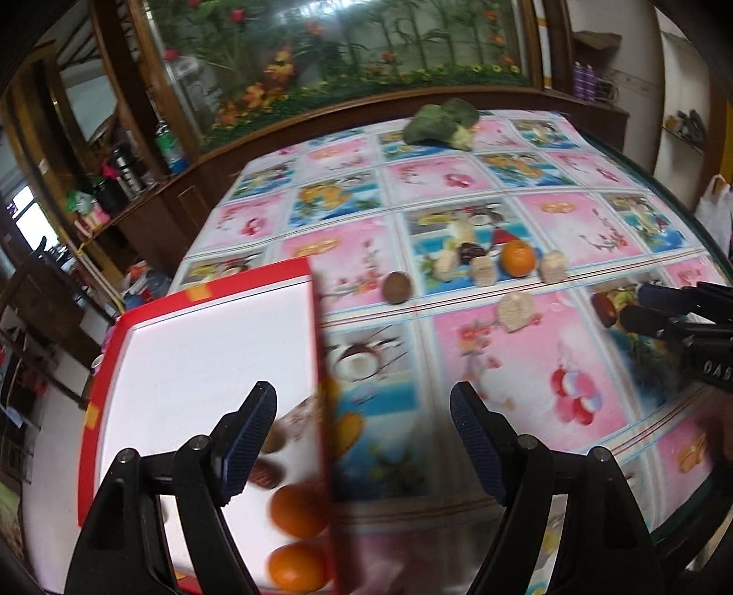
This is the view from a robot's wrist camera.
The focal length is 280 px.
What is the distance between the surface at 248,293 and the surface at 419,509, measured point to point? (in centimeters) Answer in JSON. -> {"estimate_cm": 23.4}
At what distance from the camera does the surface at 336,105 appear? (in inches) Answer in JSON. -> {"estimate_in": 40.2}
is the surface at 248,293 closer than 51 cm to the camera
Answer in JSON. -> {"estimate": true}
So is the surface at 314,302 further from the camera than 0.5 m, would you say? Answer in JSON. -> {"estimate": false}
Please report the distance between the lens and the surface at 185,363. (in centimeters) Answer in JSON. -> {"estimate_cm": 22.3}
